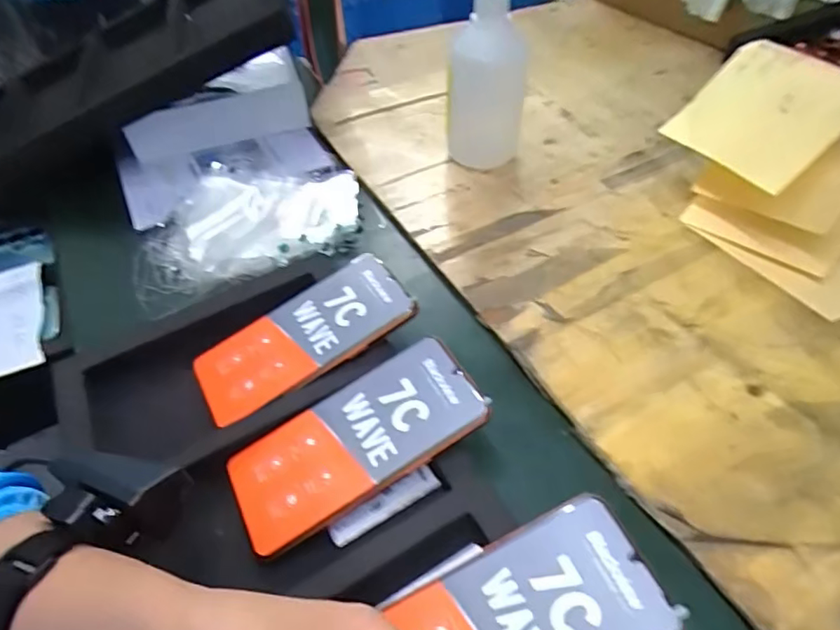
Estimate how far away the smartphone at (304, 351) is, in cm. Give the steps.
Edges: (205, 401), (397, 280)
Real span parallel to the image plane: about 16.6 cm
Apparent span = sqrt((397 - 205)^2 + (401 - 280)^2) = 227 px
Focal length: about 550 px
Distance from the camera = focal length * real span / apparent span = 550 * 16.6 / 227 = 40.2 cm
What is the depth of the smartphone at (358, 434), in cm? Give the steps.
Edges: (242, 520), (470, 378)
Real span parallel to the image plane: about 17.0 cm
Apparent span = sqrt((470 - 242)^2 + (520 - 378)^2) = 269 px
Distance from the camera = focal length * real span / apparent span = 550 * 17.0 / 269 = 34.8 cm
